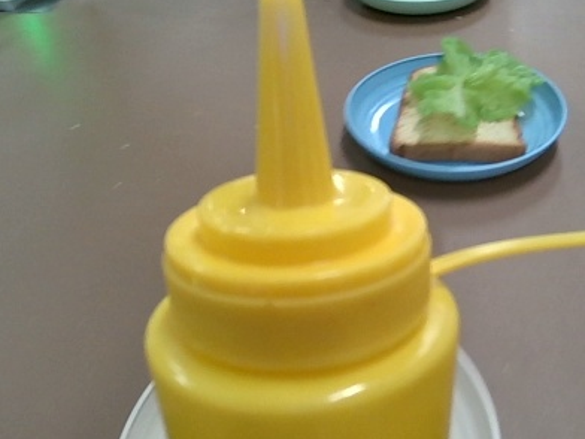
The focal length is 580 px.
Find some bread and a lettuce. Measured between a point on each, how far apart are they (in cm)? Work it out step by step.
Bread: pixel (421, 139), depth: about 49.0 cm
Lettuce: pixel (478, 88), depth: about 50.6 cm
Difference in the image plane: about 7.0 cm
Depth difference = 50.6 - 49.0 = 1.6 cm
Straight-line distance = sqrt(difference in the image plane^2 + depth difference^2) = sqrt(7.0^2 + 1.6^2) = 7.2 cm
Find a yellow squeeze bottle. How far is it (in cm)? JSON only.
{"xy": [302, 338], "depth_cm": 7.8}
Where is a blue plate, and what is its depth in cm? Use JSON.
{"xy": [372, 109], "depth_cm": 54.0}
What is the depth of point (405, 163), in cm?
46.9
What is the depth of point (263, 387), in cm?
7.9
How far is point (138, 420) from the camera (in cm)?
30.9
